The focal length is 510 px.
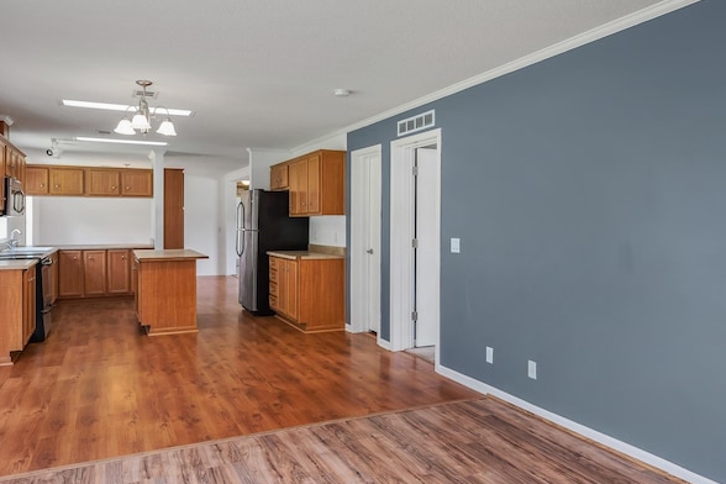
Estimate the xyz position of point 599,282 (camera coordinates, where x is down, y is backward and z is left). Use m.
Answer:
(0.23, -2.95, -1.35)

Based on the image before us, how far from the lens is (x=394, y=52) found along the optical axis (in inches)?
131

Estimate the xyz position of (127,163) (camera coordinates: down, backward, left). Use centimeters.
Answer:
(-141, -920, 424)

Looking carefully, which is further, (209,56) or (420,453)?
(209,56)

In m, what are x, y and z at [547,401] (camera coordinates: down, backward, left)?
(1.02, -3.29, -1.18)

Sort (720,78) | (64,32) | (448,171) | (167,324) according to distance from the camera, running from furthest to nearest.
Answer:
(167,324), (448,171), (64,32), (720,78)

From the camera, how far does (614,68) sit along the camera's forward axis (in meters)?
2.88

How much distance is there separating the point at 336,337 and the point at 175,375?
6.29 ft

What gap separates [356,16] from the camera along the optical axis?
2748 mm

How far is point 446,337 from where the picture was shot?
13.9 feet

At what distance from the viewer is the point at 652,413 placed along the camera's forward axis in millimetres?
2691

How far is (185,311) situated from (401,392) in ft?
9.90

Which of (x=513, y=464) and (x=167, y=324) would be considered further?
(x=167, y=324)

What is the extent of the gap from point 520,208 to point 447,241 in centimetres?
84

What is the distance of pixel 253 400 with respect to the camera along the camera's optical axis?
3.62 m

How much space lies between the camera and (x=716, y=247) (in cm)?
242

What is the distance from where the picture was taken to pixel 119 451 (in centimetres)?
278

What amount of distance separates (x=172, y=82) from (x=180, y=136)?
2690 millimetres

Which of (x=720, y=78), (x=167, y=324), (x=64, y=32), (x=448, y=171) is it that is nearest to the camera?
(x=720, y=78)

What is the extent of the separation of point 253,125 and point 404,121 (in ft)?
6.14

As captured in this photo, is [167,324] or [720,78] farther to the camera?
[167,324]

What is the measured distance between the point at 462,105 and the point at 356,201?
6.56 ft

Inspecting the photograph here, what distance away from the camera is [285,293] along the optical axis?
621 cm
